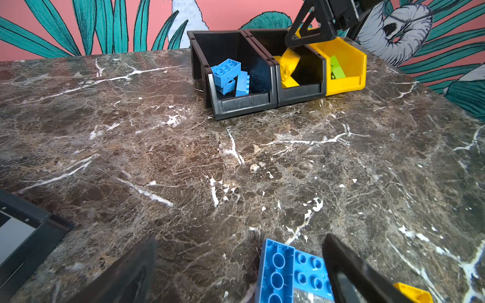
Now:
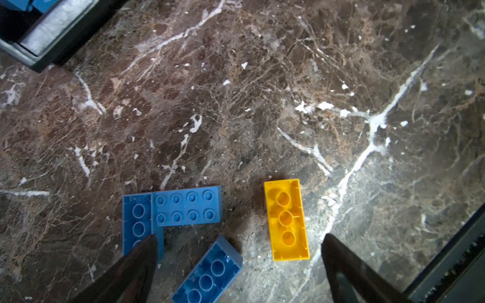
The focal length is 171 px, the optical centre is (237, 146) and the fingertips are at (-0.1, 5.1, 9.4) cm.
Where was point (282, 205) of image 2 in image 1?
out of view
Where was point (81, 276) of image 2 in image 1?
out of view
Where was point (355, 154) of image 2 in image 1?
[459, 292]
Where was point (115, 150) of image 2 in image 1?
[245, 195]
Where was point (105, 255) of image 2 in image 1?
[211, 300]
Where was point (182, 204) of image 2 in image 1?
[321, 272]
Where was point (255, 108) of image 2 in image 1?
[366, 214]
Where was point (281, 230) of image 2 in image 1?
out of view
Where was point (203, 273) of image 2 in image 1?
out of view
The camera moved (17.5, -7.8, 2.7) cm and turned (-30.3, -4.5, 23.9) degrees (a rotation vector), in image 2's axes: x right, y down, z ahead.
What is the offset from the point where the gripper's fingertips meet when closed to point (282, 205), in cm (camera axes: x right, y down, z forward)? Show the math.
Match in image 1: out of view, so can't triangulate
Estimated depth ≈ 15.4 cm
Right of the camera ≈ 4.1 cm
Down from the camera ≈ 5.0 cm
Offset = (right, down, depth) − fingertips = (4.1, 5.0, 15.4) − (-0.1, 5.1, 9.4) = (4.2, -0.1, 6.0) cm
Between the fingers? no
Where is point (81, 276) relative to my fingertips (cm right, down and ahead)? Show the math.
Match in image 1: out of view, so can't triangulate
Estimated depth ≈ 18.9 cm
Right of the camera ≈ -17.3 cm
Down from the camera ≈ 13.6 cm
Offset = (right, down, depth) − fingertips = (-17.3, 13.6, 18.9) − (-0.1, 5.1, 9.4) = (-17.2, 8.5, 9.5) cm
Between the fingers? no
